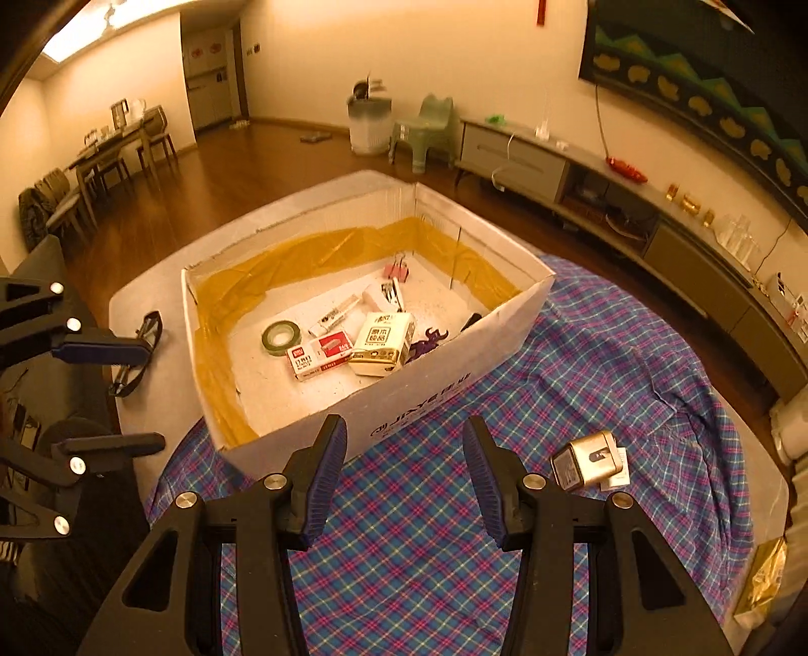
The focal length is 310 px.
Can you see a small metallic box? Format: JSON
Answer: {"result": true}
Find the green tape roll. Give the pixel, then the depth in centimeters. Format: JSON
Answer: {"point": [281, 336], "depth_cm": 35.7}
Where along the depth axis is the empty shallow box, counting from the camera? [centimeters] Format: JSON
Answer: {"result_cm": null}
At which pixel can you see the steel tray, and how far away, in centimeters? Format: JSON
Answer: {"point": null, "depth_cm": null}
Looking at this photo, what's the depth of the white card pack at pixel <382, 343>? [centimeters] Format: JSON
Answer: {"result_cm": 31.4}
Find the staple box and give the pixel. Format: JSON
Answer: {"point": [317, 356]}
